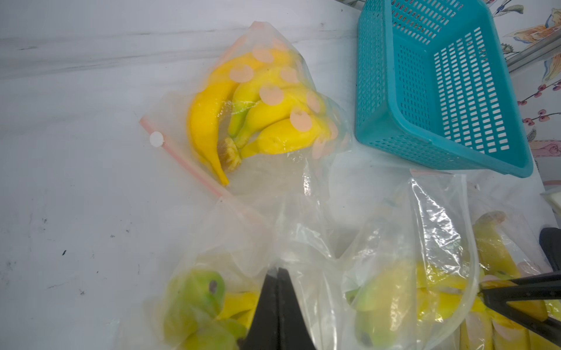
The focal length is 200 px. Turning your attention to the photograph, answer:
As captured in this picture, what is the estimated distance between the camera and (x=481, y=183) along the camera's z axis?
40.6cm

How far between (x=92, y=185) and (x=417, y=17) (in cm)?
61.0

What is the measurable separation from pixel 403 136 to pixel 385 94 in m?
0.064

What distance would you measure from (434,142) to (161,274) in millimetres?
327

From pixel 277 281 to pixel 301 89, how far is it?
0.184 meters

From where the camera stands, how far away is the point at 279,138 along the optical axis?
0.626 feet

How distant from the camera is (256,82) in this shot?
0.649 ft

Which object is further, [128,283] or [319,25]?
[319,25]

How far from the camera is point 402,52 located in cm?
43.0

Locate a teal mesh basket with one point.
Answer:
[440,90]

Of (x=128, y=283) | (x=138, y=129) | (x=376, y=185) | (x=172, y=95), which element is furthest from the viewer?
(x=376, y=185)

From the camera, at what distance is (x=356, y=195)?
0.296 meters

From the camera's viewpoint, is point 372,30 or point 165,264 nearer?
point 165,264

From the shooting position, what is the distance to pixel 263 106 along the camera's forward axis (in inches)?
7.58

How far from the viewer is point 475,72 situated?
0.369 metres

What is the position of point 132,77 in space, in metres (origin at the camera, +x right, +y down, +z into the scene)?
(-0.177, -0.106, 0.239)

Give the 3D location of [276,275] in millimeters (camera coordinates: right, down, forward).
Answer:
(0, 44, 88)

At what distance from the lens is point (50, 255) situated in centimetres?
17.9
